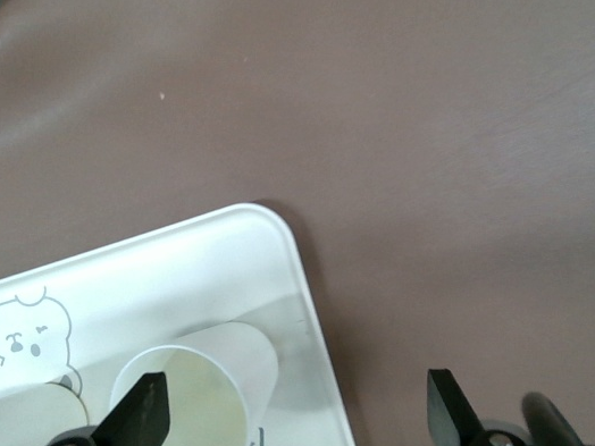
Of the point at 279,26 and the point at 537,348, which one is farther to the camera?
the point at 279,26

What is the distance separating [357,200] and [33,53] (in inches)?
10.18

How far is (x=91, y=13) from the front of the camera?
1.037 ft

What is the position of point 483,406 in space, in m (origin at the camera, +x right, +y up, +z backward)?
(0.115, -0.114, -0.264)

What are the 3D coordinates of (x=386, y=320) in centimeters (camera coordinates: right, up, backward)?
(5.7, -6.2, -27.6)

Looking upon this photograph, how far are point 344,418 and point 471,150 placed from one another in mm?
187

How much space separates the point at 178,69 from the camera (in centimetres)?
30.3

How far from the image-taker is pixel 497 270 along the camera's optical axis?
10.17 inches

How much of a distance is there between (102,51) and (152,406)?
267 millimetres

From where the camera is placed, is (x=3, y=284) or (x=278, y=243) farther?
(x=3, y=284)

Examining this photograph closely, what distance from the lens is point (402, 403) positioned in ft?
0.907

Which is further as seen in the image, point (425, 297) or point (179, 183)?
point (179, 183)

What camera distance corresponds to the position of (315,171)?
11.16 inches

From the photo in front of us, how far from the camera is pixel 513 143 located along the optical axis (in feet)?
0.829

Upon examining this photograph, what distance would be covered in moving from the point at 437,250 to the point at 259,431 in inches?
6.65

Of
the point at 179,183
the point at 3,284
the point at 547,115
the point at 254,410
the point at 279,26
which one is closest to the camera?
the point at 254,410

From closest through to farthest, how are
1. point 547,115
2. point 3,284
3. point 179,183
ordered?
point 547,115, point 179,183, point 3,284

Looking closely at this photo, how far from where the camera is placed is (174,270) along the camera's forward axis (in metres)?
0.304

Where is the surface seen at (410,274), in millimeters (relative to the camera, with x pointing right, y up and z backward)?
(71, -32, -271)

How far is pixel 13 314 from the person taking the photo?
33.6 centimetres

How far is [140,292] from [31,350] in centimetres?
10.0

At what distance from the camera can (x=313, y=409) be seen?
286 mm

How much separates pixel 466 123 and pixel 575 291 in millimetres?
119
